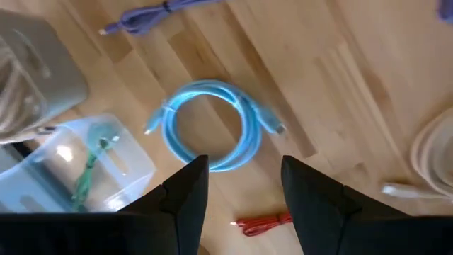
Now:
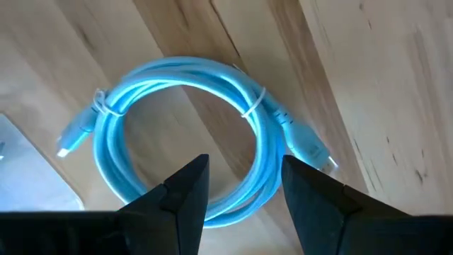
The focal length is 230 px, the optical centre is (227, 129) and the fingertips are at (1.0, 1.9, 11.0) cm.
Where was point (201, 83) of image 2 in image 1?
[212, 92]
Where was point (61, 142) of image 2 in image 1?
[146, 125]
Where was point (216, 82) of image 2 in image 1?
[219, 91]
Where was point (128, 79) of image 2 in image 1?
[177, 93]
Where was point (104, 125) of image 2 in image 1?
[166, 116]
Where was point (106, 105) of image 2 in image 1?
[167, 106]
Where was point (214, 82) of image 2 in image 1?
[218, 91]
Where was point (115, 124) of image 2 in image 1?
[172, 115]
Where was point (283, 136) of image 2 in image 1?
[255, 114]
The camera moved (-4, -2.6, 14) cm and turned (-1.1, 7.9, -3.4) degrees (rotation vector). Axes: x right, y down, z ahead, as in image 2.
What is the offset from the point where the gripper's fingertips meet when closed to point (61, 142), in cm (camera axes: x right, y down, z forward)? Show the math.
Same point in image 1: (146, 125)
Lens distortion: small
With the camera's turn undone = (146, 125) rotated by (1.1, -7.9, 3.4) degrees = (109, 114)
Parallax in x = 109 - 61 = 48 px
Pixels from centre = 109 - 227 = -118 px
Depth = (focal length × move right - pixels from centre × move ahead) / parallax = (230 × (-4) - (-118) × 14) / 48 = (-920 - (-1652)) / 48 = 732 / 48 = 15.2 cm
Right of the camera = (x - centre x) × depth / focal length = (61 - 227) × 15.2 / 230 = -11.0 cm
Down from the camera = (y - centre y) × depth / focal length = (142 - 129) × 15.2 / 230 = 0.9 cm
Offset = (right, down, depth) - fingertips = (-11.0, 0.9, 15.2) - (1.0, 1.9, 11.0) = (-12.0, -1.0, 4.2) cm
Between the fingers? no
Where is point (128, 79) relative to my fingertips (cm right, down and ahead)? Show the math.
Same point in image 1: (177, 93)
Lens distortion: small, but there's too little parallax to triangulate reliably
Depth by eye ≈ 13.4 cm
Right of the camera = (x - centre x) × depth / focal length = (128 - 227) × 13.4 / 230 = -5.8 cm
Down from the camera = (y - centre y) × depth / focal length = (79 - 129) × 13.4 / 230 = -2.9 cm
Offset = (right, down, depth) - fingertips = (-5.8, -2.9, 13.4) - (1.0, 1.9, 11.0) = (-6.8, -4.8, 2.4) cm
Between the fingers? no
